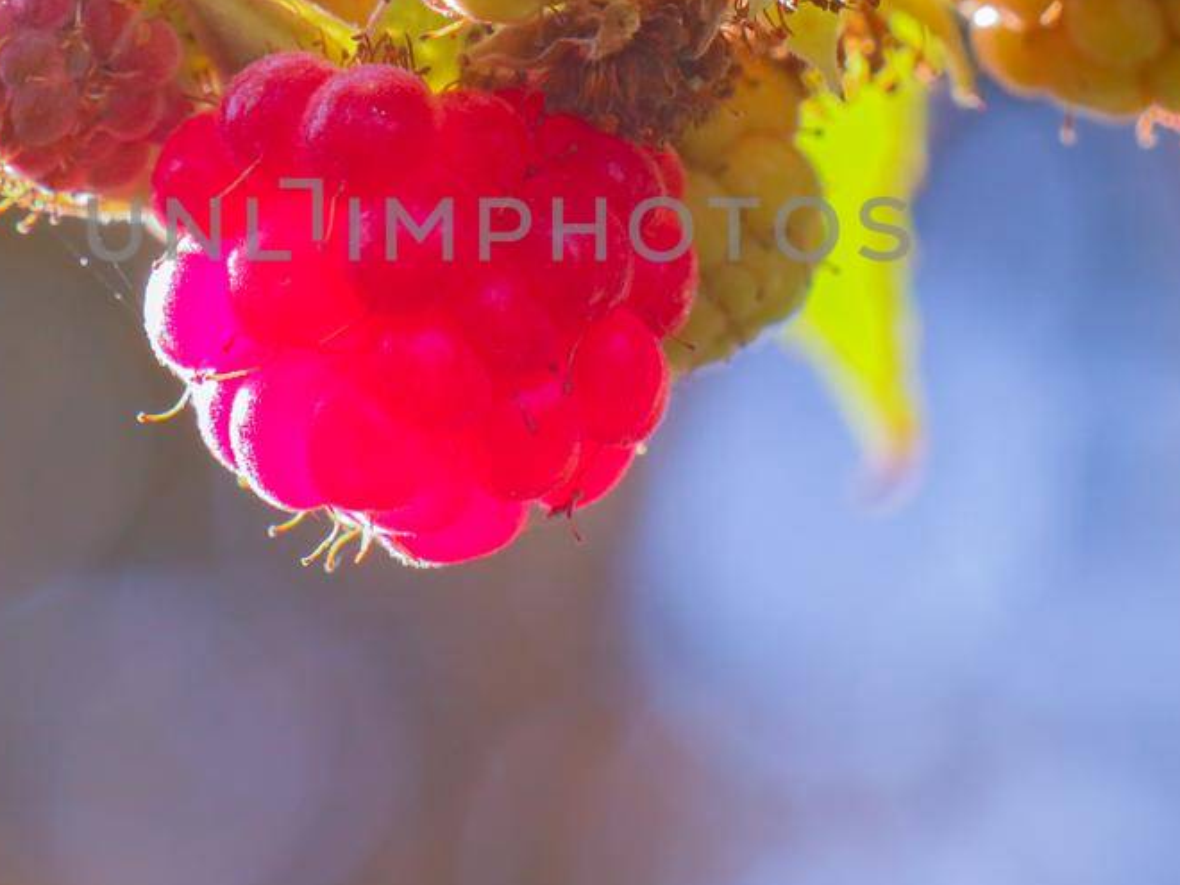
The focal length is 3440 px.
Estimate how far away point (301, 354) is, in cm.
12.4
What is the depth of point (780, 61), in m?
0.13
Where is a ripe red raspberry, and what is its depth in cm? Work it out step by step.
Pixel: (415, 301)
Endpoints: (158, 210), (667, 392)
Apparent size = sqrt((667 - 158)^2 + (392 - 210)^2) = 541 px
Real size: about 1.9 cm
Distance = focal length * real size / apparent size = 3440 * 1.9 / 541 = 12.1 cm
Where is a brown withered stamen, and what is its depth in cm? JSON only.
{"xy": [624, 58], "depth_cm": 12.4}
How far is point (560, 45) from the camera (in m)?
0.12
